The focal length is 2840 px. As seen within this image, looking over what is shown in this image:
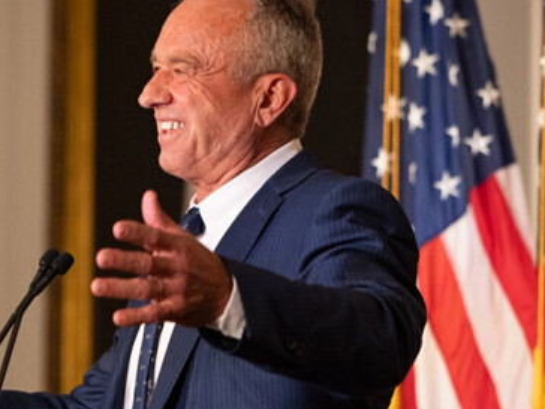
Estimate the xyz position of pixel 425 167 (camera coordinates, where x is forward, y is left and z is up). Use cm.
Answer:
(861, -46, 11)

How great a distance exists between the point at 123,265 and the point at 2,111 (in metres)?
7.83

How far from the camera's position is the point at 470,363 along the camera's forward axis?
8.15 meters

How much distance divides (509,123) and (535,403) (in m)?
1.24

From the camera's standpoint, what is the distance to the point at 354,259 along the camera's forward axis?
440 centimetres

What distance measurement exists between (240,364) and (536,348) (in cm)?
339

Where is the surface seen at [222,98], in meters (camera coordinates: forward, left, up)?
(5.43, 0.10, 0.20)

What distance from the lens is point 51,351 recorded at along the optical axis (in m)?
10.3

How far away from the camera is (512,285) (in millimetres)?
8223

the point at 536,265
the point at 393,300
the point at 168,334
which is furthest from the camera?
the point at 536,265

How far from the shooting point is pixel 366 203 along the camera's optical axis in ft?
15.1

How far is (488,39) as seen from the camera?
28.9 ft

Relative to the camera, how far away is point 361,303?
402 cm

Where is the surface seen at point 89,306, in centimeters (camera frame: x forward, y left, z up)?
(1023, 66, -37)

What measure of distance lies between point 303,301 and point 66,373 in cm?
640

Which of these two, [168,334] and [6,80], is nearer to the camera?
[168,334]

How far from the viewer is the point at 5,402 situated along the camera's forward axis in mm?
5402

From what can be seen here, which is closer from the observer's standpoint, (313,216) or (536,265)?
(313,216)

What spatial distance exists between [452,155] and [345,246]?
4114 millimetres

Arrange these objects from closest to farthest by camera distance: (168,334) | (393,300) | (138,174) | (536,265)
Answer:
(393,300), (168,334), (536,265), (138,174)

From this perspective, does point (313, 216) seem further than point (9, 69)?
No

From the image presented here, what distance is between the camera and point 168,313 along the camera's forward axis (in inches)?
135

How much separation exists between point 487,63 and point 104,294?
18.0 ft
